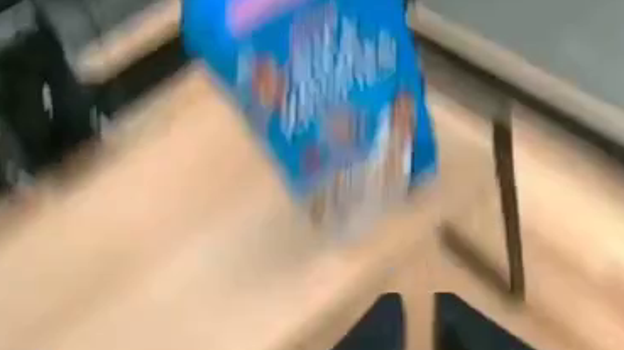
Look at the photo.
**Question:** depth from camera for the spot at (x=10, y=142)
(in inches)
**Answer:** 24.9 in

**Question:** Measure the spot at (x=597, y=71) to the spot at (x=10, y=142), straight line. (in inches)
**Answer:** 60.7 in

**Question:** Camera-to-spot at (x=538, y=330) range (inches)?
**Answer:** 13.7 in

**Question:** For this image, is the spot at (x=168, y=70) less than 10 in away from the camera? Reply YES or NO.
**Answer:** NO

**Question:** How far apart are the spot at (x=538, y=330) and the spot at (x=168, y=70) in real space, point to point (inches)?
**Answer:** 20.8 in

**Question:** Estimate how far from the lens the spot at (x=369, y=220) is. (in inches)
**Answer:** 11.0 in

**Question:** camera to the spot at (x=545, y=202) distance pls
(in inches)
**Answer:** 16.2 in

